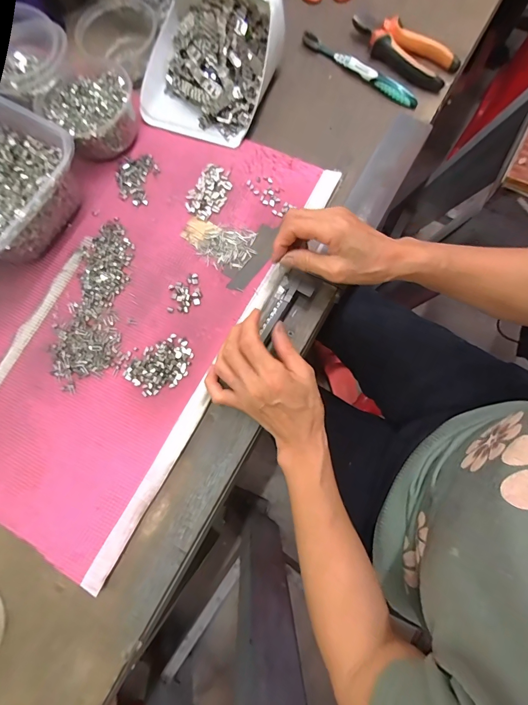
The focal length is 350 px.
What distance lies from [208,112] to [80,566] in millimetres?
533

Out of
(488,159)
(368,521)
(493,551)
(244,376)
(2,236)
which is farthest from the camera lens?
(488,159)

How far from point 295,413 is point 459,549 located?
15.9 cm

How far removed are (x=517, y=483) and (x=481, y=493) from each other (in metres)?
0.028

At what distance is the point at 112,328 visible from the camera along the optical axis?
1.321 ft

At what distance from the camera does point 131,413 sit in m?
0.380

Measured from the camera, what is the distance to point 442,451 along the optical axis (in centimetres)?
40.0

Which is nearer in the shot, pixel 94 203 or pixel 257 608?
pixel 94 203

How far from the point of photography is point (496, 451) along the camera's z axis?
0.974ft

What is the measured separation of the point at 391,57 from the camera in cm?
45.9

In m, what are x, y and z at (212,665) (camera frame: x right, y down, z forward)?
(-0.139, 0.846, 0.946)

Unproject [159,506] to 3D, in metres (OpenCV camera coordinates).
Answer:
(-0.110, 0.162, 0.368)

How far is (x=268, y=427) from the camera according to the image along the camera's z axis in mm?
350

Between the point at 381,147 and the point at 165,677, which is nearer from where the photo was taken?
the point at 381,147

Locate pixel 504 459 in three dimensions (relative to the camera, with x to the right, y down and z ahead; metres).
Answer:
(0.191, 0.085, 0.278)

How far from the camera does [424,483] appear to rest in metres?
0.395

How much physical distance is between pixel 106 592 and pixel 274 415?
0.812 feet

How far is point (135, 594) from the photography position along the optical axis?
0.351 meters

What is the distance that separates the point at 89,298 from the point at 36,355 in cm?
8.8

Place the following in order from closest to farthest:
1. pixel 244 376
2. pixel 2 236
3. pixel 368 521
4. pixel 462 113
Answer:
pixel 244 376, pixel 2 236, pixel 368 521, pixel 462 113

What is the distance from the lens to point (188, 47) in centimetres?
44.6

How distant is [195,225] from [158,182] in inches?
3.17

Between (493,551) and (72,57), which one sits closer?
(493,551)
